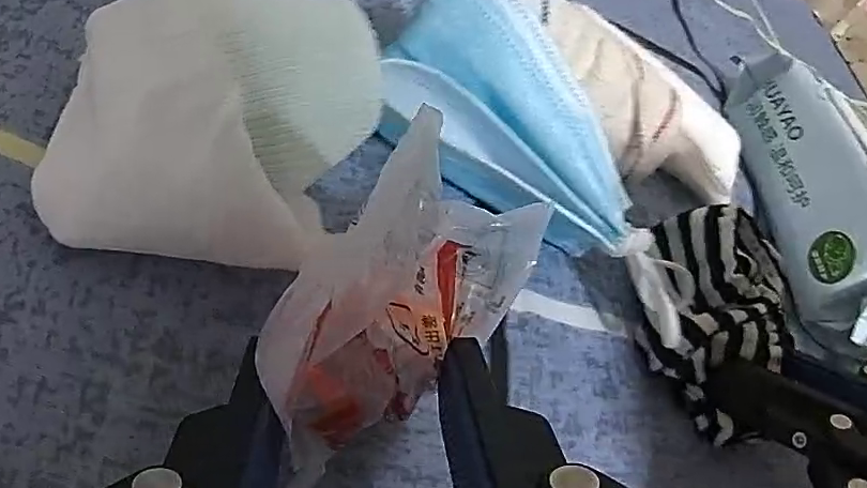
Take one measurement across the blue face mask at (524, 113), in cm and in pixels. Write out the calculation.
Physical span ≈ 7.4 cm
Opposite edges: (405, 29), (620, 181)
Span in pixels = sqrt((620 - 405)^2 + (181 - 29)^2) = 263 px
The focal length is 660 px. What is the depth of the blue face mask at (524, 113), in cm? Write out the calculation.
Depth = focal length * physical span / span in pixels = 660 * 7.4 / 263 = 18.6 cm
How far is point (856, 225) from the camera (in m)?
0.23
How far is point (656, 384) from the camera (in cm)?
18.4
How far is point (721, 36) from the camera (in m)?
0.38
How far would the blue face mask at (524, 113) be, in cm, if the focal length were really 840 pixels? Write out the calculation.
Depth = focal length * physical span / span in pixels = 840 * 7.4 / 263 = 23.6 cm
